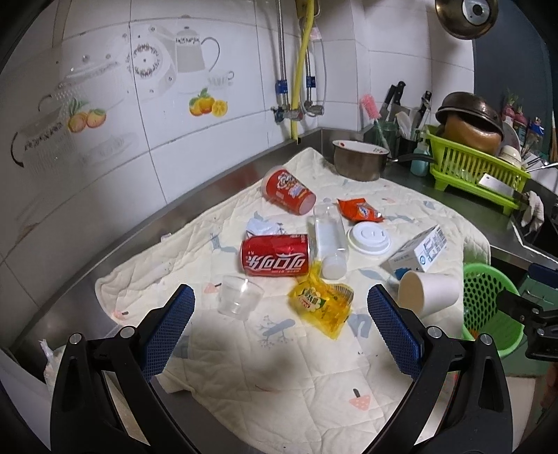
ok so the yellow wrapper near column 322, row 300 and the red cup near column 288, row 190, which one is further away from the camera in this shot The red cup
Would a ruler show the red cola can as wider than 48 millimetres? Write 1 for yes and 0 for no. 1
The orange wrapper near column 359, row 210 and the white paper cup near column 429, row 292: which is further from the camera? The orange wrapper
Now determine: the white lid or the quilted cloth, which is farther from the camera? The white lid
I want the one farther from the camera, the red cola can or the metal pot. The metal pot
